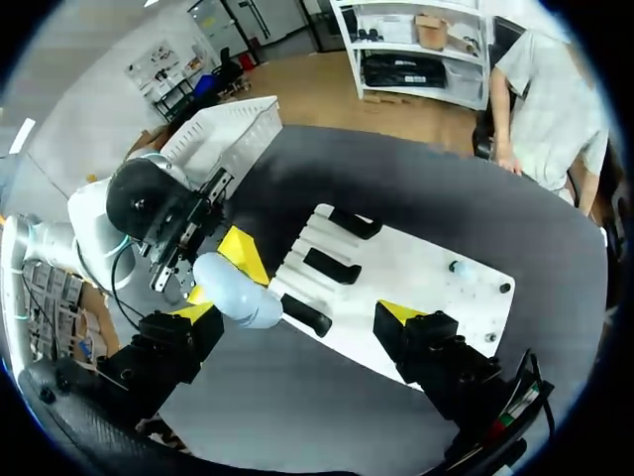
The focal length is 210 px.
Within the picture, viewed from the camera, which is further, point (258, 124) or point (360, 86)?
point (360, 86)

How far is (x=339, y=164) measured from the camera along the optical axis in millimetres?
331

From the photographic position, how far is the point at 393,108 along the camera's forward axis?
1.46 meters

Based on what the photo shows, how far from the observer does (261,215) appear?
333 millimetres

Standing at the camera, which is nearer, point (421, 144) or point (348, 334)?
point (348, 334)

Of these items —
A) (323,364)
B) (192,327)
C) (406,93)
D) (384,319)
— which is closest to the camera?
(192,327)

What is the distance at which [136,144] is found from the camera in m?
2.15

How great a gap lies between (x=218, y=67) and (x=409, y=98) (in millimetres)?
3269

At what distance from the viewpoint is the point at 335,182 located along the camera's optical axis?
31.6cm

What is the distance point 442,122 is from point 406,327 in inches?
71.04

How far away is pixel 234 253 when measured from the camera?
5.36 inches

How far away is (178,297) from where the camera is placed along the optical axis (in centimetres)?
31.2

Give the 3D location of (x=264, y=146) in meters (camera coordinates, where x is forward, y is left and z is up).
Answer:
(0.411, 0.086, 0.179)

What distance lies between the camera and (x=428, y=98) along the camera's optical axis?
4.610 ft

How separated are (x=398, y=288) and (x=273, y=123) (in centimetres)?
39.1

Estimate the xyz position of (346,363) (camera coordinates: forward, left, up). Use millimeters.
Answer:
(196, -45, -146)

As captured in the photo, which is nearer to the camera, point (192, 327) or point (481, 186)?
point (192, 327)

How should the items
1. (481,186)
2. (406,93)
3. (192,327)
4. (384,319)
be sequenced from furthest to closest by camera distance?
(406,93) > (481,186) > (384,319) > (192,327)

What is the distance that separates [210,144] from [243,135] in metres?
0.25

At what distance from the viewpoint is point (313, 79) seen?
7.016 feet

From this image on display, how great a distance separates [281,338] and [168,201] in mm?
198

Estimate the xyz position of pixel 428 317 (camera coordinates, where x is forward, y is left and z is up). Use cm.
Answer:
(7.4, -5.3, -3.7)

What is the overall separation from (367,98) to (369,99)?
0.03 m
